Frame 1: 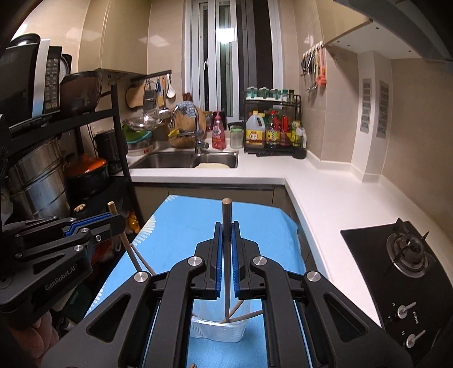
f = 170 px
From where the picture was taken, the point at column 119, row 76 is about 907 mm away.
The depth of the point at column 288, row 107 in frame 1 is 1092 mm.
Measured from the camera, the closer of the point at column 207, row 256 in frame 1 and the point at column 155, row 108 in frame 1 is the point at column 207, row 256 in frame 1.
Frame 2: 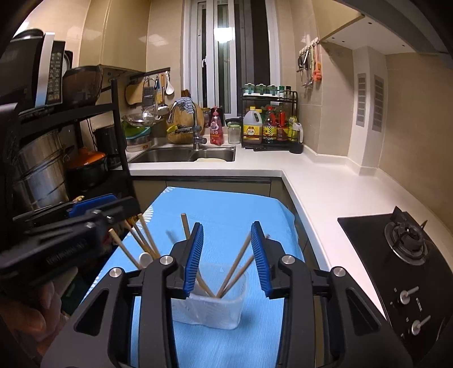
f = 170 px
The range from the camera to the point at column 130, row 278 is 64 mm.
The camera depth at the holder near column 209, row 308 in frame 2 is 196 mm.
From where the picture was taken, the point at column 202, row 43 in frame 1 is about 1060 mm away.
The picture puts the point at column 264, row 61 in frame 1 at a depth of 1069 mm.
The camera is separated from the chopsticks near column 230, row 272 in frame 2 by 212 mm.
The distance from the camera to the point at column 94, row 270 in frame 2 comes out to 577 mm.
